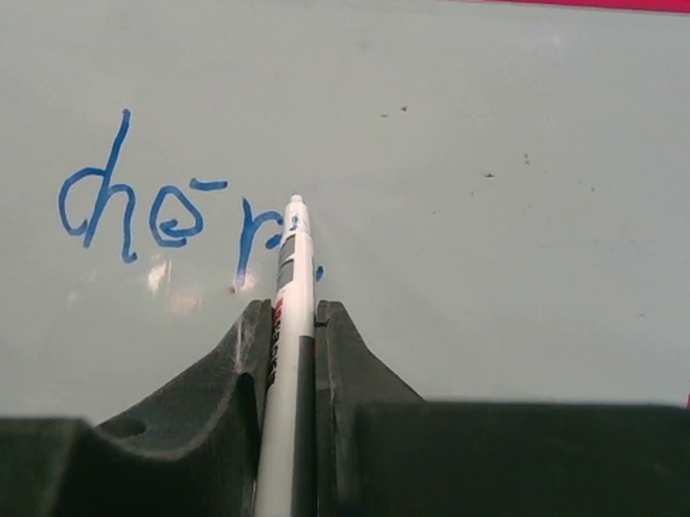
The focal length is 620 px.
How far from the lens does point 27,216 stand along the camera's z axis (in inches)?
9.47

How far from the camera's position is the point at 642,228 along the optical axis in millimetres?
184

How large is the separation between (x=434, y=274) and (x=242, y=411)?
122 millimetres

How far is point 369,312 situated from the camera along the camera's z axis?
0.697 ft

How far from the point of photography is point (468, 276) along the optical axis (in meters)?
0.200

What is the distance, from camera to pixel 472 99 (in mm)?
186

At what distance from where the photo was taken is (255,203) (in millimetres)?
214

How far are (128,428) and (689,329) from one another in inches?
6.83

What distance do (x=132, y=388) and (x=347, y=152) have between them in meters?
0.132

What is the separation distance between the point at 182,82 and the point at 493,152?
0.108 meters

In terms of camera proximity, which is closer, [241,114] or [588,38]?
[588,38]

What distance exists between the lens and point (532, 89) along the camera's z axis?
0.182 metres

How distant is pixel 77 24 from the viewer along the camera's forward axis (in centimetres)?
21.4

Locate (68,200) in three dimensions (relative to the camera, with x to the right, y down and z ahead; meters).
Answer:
(-0.107, -0.023, 0.234)

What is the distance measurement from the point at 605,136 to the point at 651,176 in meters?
0.017

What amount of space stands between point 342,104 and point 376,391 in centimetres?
12.8

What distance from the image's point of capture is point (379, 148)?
0.198m

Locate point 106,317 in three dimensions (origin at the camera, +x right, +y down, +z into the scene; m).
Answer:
(-0.095, 0.024, 0.243)

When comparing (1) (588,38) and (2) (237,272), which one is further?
(2) (237,272)

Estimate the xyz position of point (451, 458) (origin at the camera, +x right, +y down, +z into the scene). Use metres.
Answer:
(0.006, 0.011, 0.033)

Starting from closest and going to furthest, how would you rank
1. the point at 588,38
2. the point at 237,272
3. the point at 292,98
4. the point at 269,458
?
the point at 269,458, the point at 588,38, the point at 292,98, the point at 237,272

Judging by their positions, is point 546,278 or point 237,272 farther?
point 237,272

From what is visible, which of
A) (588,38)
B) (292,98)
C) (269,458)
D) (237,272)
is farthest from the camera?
(237,272)
